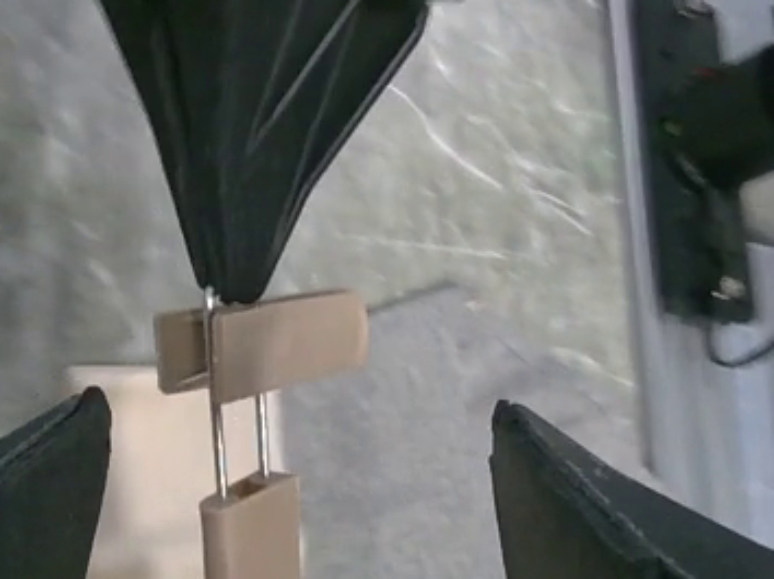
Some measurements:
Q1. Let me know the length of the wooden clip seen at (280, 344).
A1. 2.1 in.

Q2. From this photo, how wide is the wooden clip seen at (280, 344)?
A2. 0.8 in.

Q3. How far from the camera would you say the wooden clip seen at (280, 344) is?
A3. 8.0 in.

